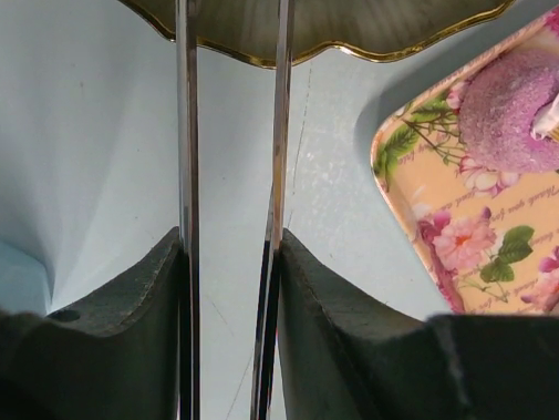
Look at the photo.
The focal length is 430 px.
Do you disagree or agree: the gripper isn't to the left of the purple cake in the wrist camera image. Disagree.
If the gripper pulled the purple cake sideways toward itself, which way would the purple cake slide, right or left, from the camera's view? Left.
